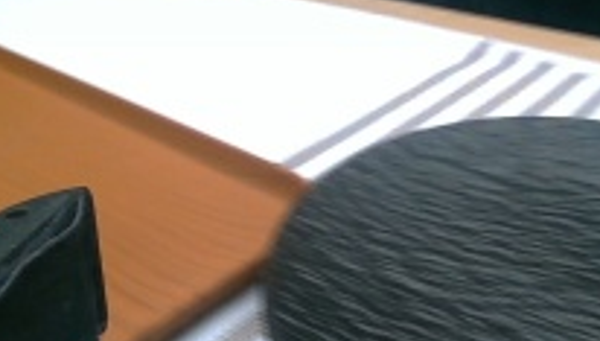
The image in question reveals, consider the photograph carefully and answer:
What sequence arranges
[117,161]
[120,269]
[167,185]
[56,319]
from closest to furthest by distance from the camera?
[56,319] → [120,269] → [167,185] → [117,161]

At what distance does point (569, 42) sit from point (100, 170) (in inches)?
13.68

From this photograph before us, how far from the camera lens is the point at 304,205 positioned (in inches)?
9.48

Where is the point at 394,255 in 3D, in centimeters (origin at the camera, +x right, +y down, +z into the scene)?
(3.5, 3.1, 22.8)

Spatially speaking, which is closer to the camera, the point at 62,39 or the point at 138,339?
the point at 138,339

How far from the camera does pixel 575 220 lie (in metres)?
0.239

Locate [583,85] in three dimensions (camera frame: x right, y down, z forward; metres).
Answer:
(0.171, -0.051, 0.368)

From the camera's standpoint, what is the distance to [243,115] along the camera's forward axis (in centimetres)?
37.1

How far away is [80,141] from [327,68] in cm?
16.5

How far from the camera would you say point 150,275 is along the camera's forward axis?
0.804 feet

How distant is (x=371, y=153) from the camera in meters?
0.271

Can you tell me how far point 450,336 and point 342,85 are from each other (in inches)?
9.05

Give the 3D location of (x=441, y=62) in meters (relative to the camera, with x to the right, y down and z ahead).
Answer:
(0.095, -0.072, 0.419)

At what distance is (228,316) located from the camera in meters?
0.226

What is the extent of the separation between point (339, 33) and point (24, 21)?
10.82 inches

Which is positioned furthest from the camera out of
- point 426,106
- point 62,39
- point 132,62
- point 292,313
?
point 62,39

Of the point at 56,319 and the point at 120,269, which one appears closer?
the point at 56,319

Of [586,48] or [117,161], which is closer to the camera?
[117,161]

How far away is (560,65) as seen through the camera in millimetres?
399

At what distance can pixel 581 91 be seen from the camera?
0.360m

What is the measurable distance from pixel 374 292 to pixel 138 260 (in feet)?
0.324

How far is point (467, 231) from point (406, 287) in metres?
0.041

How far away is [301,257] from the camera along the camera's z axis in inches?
8.55
